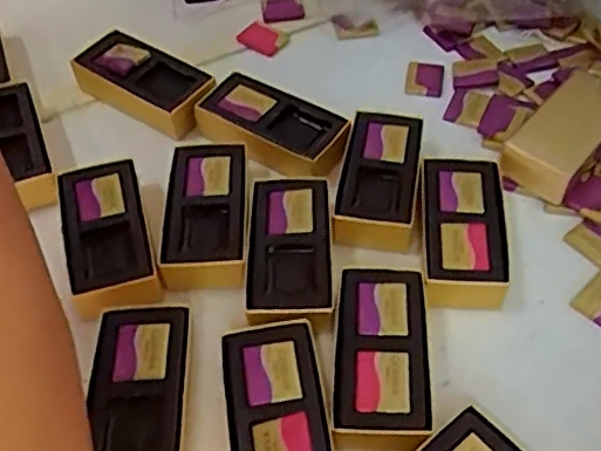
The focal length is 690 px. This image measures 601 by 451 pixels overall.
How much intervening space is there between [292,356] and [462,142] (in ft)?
0.851

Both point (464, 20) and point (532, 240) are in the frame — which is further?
point (464, 20)

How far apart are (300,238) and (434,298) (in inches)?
3.89

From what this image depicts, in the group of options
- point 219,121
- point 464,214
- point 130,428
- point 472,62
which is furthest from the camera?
point 472,62

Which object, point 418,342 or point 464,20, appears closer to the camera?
point 418,342

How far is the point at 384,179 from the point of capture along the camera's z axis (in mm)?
517

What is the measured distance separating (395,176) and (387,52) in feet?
0.755

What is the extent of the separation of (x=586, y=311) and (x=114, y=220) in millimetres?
334

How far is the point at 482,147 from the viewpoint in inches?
22.07

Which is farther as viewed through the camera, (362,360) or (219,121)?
(219,121)

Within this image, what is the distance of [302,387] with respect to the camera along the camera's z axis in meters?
0.400

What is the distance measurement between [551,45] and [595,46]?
4.0cm

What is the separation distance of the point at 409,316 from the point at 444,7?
35.8 cm

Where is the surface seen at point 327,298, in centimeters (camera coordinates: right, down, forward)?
(1.8, 4.7, 44.6)

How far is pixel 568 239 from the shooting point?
1.639 ft

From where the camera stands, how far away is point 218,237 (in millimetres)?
482

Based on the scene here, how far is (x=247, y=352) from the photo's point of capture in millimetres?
415

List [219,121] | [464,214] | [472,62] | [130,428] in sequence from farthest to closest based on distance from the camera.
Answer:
[472,62]
[219,121]
[464,214]
[130,428]

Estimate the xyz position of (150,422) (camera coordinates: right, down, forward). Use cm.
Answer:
(-8.3, 11.0, 38.3)

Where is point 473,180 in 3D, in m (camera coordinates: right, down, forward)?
(0.129, -0.033, 0.509)

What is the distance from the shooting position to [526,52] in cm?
63.5

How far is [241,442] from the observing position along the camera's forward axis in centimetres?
38.2

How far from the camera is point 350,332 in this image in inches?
16.84
